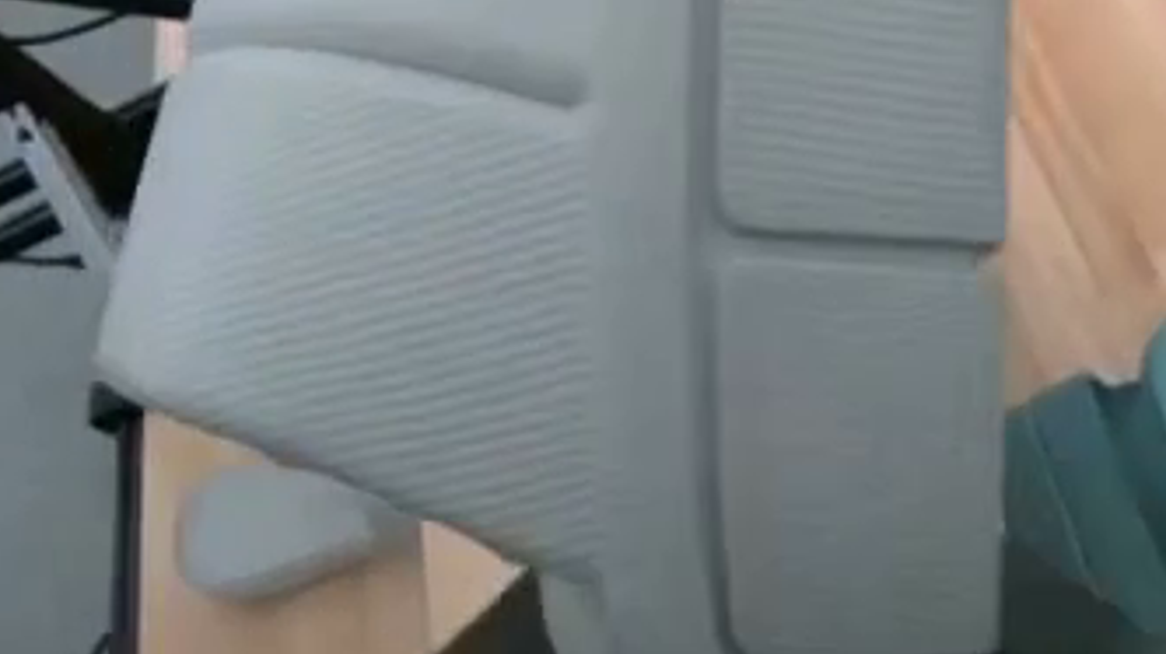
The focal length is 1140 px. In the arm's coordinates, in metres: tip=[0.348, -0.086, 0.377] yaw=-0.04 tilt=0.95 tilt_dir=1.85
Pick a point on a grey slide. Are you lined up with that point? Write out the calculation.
Grey slide: pixel (565, 236)
Spot straight below the gripper: (768, 511)
Error right in the picture ≈ 0.000 m
Error up in the picture ≈ 0.005 m
Picture right, in the arm's axes = (cos(yaw), sin(yaw)) = (cos(-0.04), sin(-0.04)) = (0.999, -0.040)
Picture up, in the arm's axes = (-sin(yaw), cos(yaw)) = (0.040, 0.999)
Move = error right × picture right + error up × picture up = 0.000 × (0.999, -0.040) + 0.005 × (0.040, 0.999) = (0.000, 0.005) m
Target = tip + move = (0.348, -0.086) + (0.000, 0.005) = (0.348, -0.081) m
Distance to move = √(0.000² + 0.005²) = 0.005 m
Lined up (within 0.02 m)? 0.005 < 0.02, so yes
